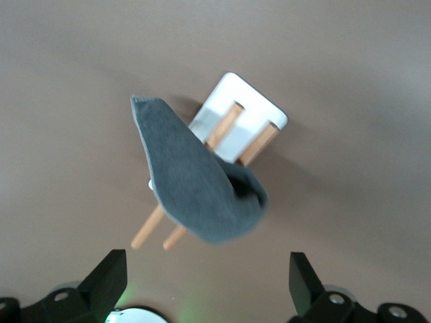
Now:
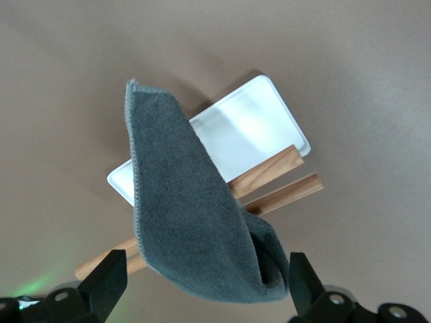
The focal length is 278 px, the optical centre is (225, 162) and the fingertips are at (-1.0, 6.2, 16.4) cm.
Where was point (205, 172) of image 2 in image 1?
[182, 134]
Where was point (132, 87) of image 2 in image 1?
[134, 100]
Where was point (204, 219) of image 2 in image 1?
[190, 167]
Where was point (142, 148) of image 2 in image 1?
[146, 134]
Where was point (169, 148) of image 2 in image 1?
[160, 128]
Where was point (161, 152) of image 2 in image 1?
[156, 132]
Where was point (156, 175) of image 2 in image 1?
[158, 148]
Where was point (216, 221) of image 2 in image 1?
[199, 165]
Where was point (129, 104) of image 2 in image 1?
[135, 111]
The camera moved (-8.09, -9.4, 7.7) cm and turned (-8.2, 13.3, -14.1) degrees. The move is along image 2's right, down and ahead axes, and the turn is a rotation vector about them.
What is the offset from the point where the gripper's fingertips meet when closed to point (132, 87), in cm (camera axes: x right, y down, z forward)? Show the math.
Same point in image 1: (134, 100)
Lens distortion: small
Without the rotation = (134, 100) rotated by (8.2, -13.3, 14.1) degrees = (76, 14)
Disparity in y = 14 - 87 = -73 px
Pixels from centre = 14 - 162 = -148 px
Depth = (focal length * move down - pixels from centre * move ahead) / disparity = (278 * (-9.4) - (-148) * 7.7) / (-73) = (-2613.2 - (-1139.6)) / (-73) = -1473.6 / (-73) = 20.2 cm
Right of the camera = (x - centre x) * depth / focal length = (132 - 225) * 20.2 / 278 = -6.8 cm
Down from the camera = (y - centre y) * depth / focal length = (87 - 162) * 20.2 / 278 = -5.4 cm
From the fingertips = (right, down, depth) - fingertips = (-6.8, -5.4, 20.2) - (-1.0, 6.2, 16.4) = (-5.8, -11.6, 3.8) cm
Is that point where the fingertips would close? no
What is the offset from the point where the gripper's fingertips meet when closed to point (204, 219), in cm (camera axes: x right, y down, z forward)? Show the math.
Same point in image 1: (190, 167)
Lens distortion: small
Without the rotation = (190, 167) rotated by (8.2, -13.3, 14.1) degrees = (126, 109)
Disparity in y = 109 - 219 = -110 px
Pixels from centre = 109 - 162 = -53 px
Depth = (focal length * move down - pixels from centre * move ahead) / disparity = (278 * (-9.4) - (-53) * 7.7) / (-110) = (-2613.2 - (-408.1)) / (-110) = -2205.1 / (-110) = 20.0 cm
Right of the camera = (x - centre x) * depth / focal length = (204 - 225) * 20.0 / 278 = -1.5 cm
Down from the camera = (y - centre y) * depth / focal length = (219 - 162) * 20.0 / 278 = 4.1 cm
From the fingertips = (right, down, depth) - fingertips = (-1.5, 4.1, 20.0) - (-1.0, 6.2, 16.4) = (-0.5, -2.1, 3.6) cm
Is that point where the fingertips would close? no
